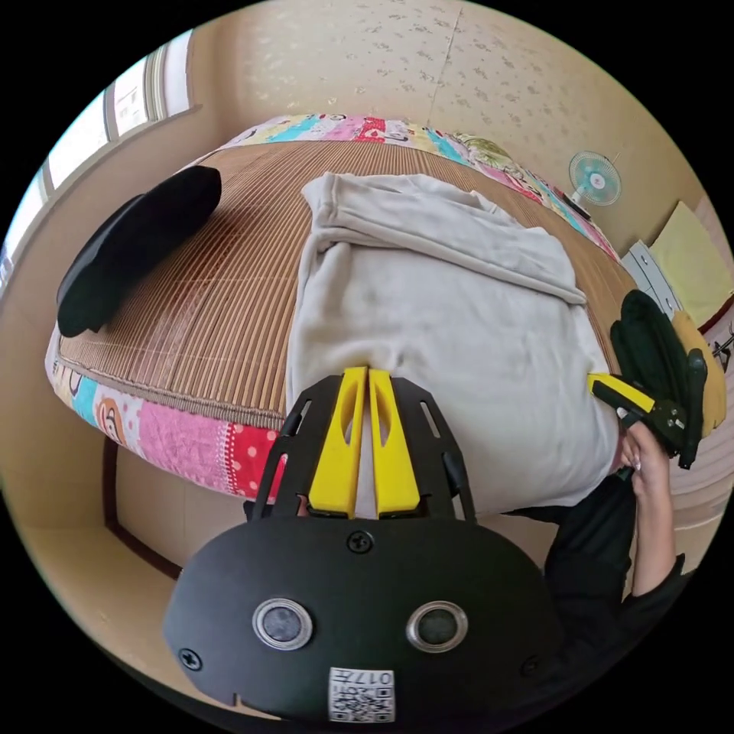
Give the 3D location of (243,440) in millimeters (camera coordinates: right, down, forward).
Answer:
(-123, 62, 183)

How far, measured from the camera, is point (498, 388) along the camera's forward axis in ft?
0.747

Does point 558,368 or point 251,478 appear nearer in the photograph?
point 251,478

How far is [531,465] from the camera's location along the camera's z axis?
0.208 metres

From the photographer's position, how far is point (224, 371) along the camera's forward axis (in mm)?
200

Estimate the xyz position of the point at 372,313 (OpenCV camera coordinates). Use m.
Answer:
(0.002, -0.070, 0.237)

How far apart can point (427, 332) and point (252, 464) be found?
23.1 centimetres

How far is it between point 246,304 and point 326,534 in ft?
0.871

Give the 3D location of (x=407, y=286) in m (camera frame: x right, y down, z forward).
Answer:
(0.047, -0.113, 0.259)

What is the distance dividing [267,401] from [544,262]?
543 mm

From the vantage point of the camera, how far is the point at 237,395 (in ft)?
0.629

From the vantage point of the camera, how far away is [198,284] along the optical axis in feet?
0.779

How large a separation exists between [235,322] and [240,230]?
21.0 cm

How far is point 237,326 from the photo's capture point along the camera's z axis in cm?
22.1

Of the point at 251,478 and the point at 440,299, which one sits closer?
the point at 251,478

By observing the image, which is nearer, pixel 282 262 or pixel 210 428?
pixel 210 428

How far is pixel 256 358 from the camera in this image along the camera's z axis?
0.209m

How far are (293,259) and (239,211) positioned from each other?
23.1 cm

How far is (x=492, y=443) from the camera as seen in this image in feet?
0.681

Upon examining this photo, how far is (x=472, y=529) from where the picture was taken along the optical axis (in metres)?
0.048

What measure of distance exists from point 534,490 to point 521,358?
17.7 cm
